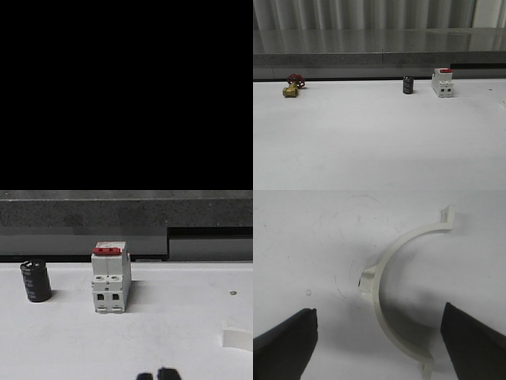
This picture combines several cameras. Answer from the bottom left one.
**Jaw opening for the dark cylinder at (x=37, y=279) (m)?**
About 0.029 meters.

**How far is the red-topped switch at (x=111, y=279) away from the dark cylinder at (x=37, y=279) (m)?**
About 0.097 meters.

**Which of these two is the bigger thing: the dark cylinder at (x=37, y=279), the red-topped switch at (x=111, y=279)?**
The red-topped switch.

